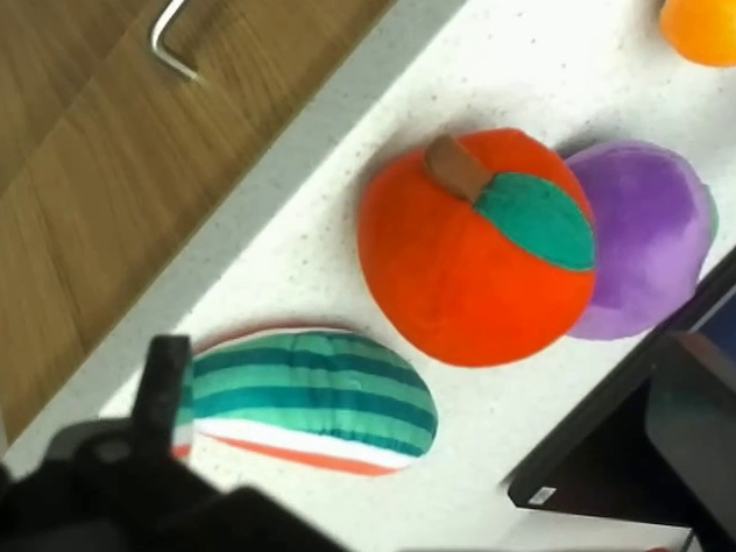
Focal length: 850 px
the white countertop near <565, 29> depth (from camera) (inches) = 12.1
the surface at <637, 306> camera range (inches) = 13.0
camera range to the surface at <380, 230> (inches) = 11.2
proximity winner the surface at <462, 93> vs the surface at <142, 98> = surface at <462, 93>
